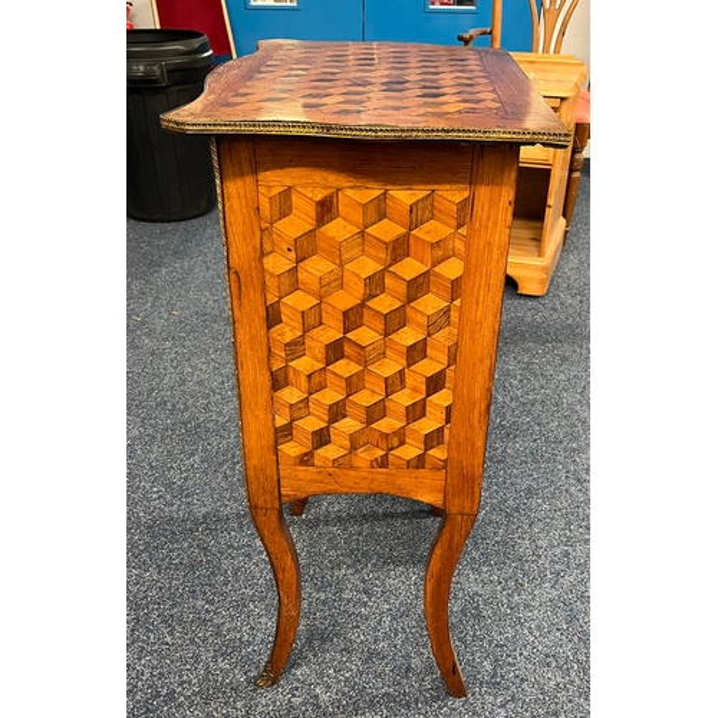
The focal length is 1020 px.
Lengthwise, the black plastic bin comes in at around 0.6 meters.
